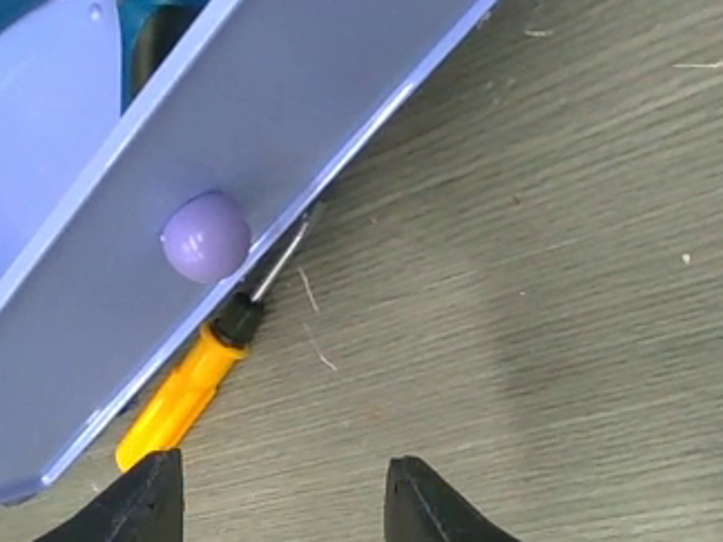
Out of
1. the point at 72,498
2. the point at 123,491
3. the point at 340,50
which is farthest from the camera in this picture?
the point at 72,498

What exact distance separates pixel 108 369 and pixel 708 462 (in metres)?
0.169

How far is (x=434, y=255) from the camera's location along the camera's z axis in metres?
0.289

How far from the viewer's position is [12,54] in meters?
0.254

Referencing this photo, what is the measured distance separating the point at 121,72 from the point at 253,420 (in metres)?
0.146

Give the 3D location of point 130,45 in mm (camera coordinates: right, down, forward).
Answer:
(-55, -53, 212)

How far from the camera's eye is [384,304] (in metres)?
0.296

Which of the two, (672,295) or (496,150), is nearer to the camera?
(672,295)

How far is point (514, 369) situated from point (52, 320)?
150 millimetres

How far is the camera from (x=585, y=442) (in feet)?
0.874

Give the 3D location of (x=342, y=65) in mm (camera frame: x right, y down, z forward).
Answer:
(-4, -40, 177)

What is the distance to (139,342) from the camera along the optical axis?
21.8 centimetres

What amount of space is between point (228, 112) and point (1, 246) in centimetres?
12.8

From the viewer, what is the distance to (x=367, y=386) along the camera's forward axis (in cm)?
29.8

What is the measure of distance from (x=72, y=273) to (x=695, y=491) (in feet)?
0.605

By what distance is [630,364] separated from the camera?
262mm

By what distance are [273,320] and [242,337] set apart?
0.047 feet

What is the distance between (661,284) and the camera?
0.850 ft

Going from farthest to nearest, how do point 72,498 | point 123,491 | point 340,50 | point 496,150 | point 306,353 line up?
point 72,498, point 306,353, point 496,150, point 340,50, point 123,491

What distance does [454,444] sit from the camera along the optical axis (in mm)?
284

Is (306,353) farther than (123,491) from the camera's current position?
Yes

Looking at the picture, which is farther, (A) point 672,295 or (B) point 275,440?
(B) point 275,440

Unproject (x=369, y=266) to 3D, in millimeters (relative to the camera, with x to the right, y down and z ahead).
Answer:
(2, -1, 299)
